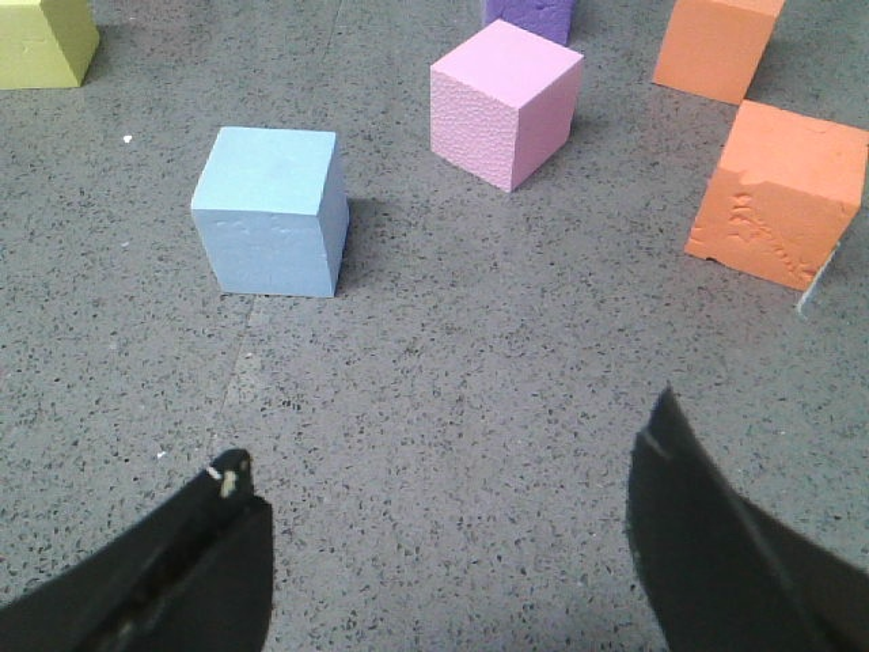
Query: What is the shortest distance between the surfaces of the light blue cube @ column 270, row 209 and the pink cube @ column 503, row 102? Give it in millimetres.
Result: 71
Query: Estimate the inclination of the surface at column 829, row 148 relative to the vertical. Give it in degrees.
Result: 89
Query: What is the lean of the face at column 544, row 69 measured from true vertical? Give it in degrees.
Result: 88
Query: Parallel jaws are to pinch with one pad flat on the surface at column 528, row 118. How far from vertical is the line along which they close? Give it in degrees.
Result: 90
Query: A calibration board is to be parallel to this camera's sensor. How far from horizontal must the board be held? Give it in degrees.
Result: 36
